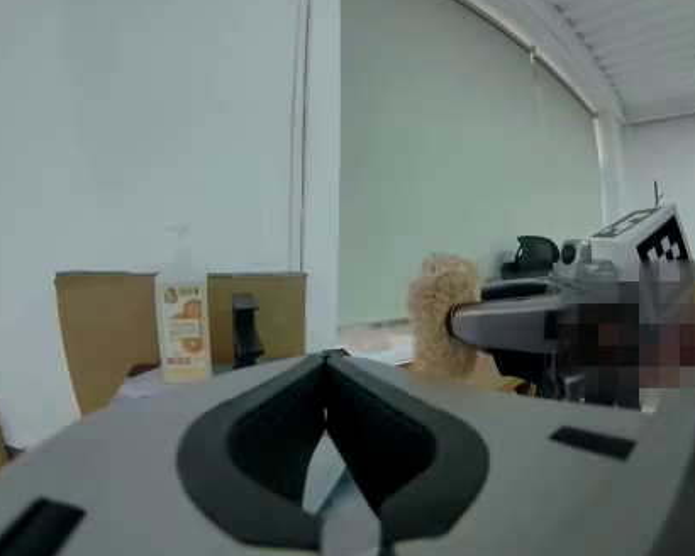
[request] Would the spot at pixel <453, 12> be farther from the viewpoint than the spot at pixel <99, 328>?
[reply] yes
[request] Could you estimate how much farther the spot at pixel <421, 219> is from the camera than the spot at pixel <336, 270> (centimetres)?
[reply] 37.6cm
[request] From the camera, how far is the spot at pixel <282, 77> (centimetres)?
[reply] 54.0cm
